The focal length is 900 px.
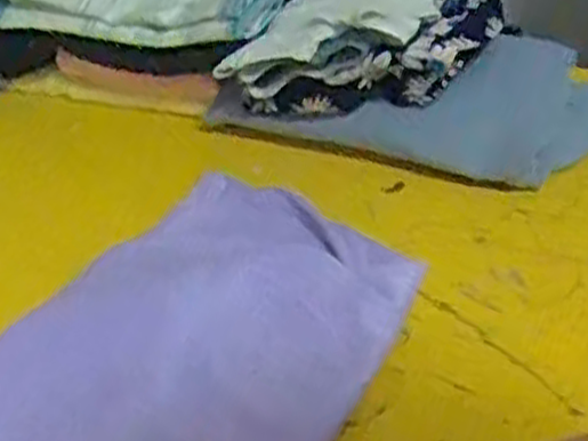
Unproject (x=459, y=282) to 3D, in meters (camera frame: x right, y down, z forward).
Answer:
(0.095, 0.036, 0.515)

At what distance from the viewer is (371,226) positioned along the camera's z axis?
55.3cm

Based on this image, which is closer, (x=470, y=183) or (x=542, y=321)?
(x=542, y=321)

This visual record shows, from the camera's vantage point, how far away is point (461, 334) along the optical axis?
48.3 cm

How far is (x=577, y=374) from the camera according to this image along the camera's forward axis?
0.444m

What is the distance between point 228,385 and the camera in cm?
45.6

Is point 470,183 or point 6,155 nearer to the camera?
point 470,183

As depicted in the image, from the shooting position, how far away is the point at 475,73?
56.3 cm

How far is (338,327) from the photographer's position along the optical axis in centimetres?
48.0

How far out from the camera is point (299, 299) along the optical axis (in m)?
0.501

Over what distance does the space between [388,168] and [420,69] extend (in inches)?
3.09

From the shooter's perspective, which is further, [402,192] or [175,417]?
[402,192]

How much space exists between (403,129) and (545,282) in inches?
5.80

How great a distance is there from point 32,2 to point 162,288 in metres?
0.267

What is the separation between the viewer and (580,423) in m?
0.426

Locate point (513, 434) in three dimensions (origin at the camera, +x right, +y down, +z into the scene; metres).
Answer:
(0.105, 0.103, 0.433)

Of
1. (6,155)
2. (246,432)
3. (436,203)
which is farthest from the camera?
(6,155)

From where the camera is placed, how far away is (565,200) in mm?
544

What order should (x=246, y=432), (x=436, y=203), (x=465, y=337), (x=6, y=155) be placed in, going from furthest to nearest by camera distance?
(x=6, y=155)
(x=436, y=203)
(x=465, y=337)
(x=246, y=432)

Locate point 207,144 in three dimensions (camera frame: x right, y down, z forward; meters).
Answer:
(-0.062, -0.054, 0.648)

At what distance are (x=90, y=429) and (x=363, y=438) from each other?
0.129 meters

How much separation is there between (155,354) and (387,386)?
0.120m

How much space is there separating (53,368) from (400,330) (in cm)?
17.8
